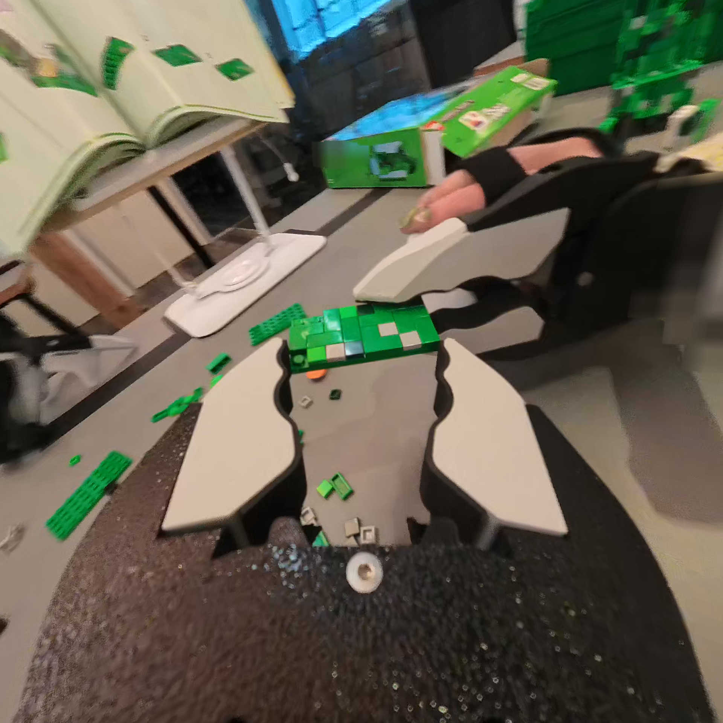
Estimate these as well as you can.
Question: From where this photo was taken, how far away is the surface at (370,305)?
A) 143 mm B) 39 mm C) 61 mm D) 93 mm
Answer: A)

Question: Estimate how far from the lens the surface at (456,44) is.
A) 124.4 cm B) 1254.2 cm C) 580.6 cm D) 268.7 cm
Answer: A)

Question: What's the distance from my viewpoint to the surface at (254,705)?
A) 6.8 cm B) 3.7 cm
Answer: B)

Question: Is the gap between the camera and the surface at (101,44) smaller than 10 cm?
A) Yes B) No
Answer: B)

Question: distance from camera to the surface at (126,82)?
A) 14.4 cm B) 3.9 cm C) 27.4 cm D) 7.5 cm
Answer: C)

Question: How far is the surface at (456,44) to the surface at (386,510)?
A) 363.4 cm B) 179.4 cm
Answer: B)

